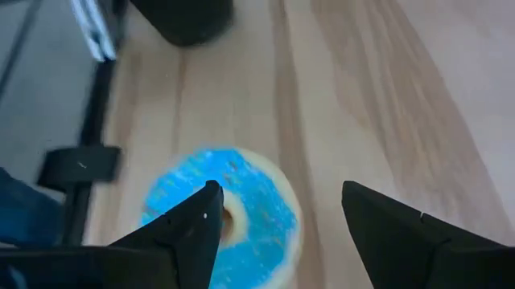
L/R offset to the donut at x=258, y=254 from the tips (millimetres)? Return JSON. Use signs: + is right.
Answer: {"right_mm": -10}
